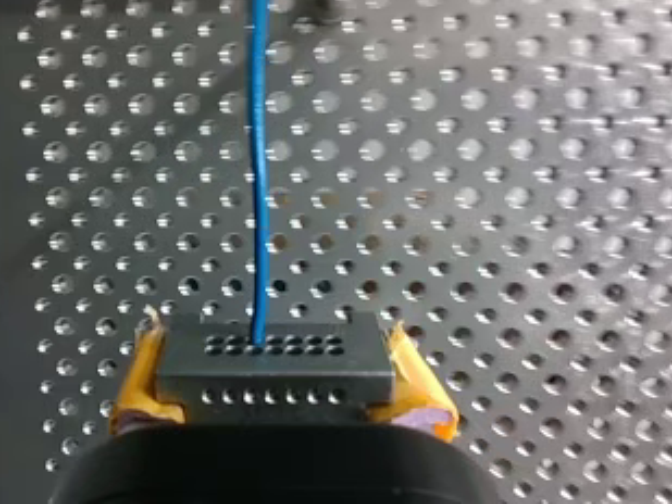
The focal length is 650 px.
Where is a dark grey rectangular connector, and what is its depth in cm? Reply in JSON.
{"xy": [309, 379], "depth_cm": 11.5}
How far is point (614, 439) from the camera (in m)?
0.286
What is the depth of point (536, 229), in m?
0.273
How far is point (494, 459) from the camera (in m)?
0.294
